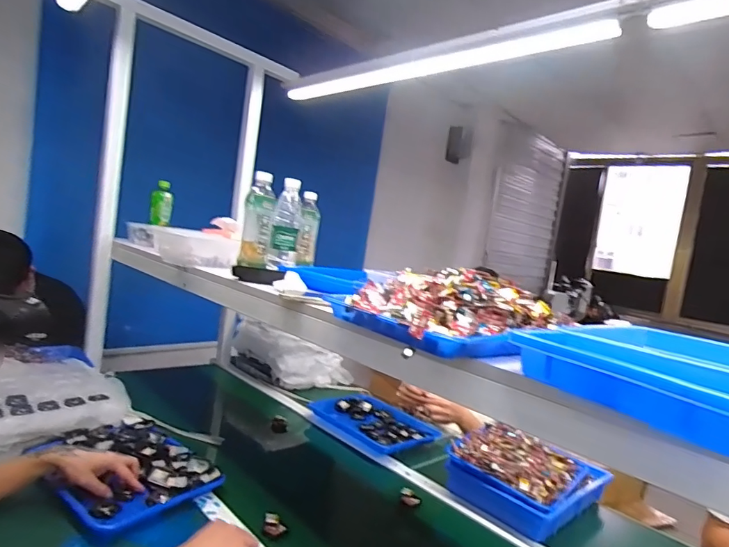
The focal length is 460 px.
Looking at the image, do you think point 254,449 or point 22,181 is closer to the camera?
point 254,449

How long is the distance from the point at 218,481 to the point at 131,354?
1297mm

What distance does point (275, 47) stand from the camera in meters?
1.604

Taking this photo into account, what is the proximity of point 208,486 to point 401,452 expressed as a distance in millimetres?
458

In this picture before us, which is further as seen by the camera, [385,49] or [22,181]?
[385,49]

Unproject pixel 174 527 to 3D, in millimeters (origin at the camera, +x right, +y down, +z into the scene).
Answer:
(-326, 436, 791)

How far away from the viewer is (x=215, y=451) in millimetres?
1630

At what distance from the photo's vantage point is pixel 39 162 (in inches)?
68.02

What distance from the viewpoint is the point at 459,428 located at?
1.320m

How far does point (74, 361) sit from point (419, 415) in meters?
0.960

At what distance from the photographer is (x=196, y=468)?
91.1 centimetres

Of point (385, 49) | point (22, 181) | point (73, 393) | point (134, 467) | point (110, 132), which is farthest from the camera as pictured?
point (385, 49)

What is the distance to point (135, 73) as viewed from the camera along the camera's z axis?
1268mm

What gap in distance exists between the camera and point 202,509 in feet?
2.723

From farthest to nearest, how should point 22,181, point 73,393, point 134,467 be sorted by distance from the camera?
point 22,181, point 73,393, point 134,467

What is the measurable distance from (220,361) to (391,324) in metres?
1.280

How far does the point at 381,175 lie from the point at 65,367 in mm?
2043

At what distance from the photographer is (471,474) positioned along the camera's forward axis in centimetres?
95.5

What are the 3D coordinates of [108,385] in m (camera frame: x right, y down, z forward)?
(-0.607, 0.267, 1.096)

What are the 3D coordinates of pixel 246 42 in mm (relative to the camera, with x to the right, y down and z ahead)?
(-387, -759, 1513)

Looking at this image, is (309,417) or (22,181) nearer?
(309,417)

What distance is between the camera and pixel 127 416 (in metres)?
1.076

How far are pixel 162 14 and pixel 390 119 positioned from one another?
1574 millimetres
